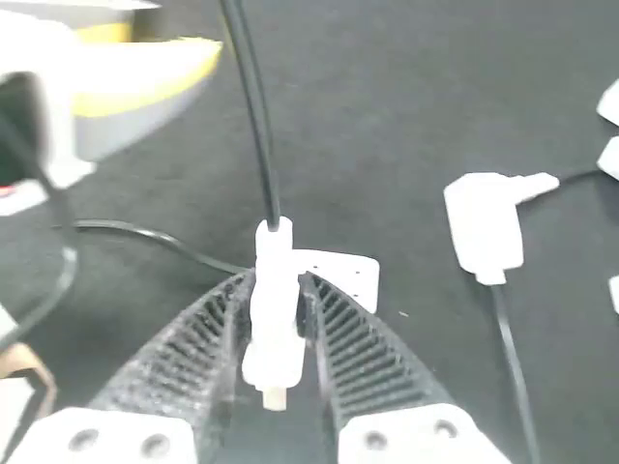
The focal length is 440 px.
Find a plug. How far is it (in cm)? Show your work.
Position in the image: (482, 200)
Endpoints: (501, 175), (501, 283)
Span in pixels = 283 - 175 = 108 px
True span: about 5.7 cm
Depth = focal length * true span / span in pixels = 440 * 5.7 / 108 = 23.2 cm
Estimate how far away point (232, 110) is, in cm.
27.0
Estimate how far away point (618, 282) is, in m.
0.241
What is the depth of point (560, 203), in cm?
25.8
